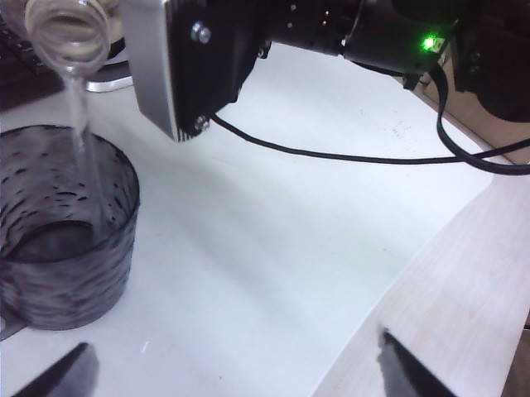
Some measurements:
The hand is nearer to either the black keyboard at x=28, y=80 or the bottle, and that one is the bottle.
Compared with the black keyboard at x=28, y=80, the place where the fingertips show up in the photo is lower.
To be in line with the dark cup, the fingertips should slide 13 cm left.
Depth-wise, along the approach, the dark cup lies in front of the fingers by 15 cm.
